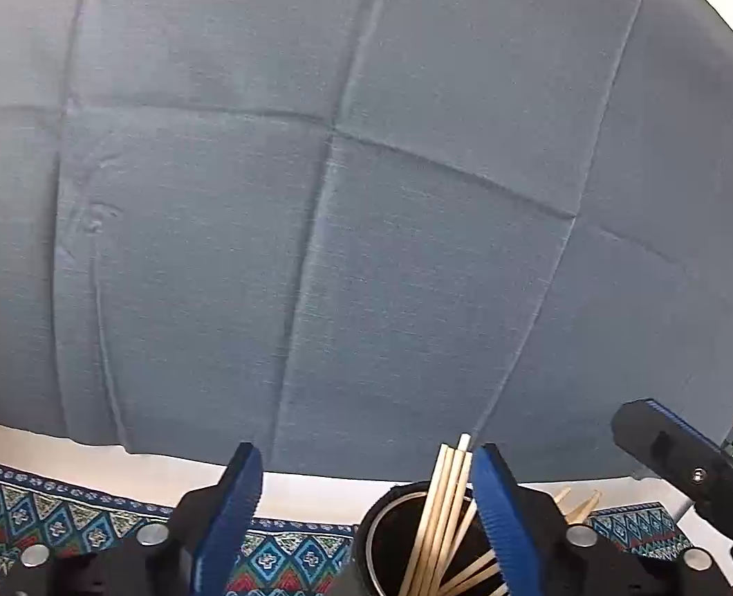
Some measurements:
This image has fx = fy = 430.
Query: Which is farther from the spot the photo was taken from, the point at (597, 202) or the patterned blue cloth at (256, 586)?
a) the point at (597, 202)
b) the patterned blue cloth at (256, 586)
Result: a
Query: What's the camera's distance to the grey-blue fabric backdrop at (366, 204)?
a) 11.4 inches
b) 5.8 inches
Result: a
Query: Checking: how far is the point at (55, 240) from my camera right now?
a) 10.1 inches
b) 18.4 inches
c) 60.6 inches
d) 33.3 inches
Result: a
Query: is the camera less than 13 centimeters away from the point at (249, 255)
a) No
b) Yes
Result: a
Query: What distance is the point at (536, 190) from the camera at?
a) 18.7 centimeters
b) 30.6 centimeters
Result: b
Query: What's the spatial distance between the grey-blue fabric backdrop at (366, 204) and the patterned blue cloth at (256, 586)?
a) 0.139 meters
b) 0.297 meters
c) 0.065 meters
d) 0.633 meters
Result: b
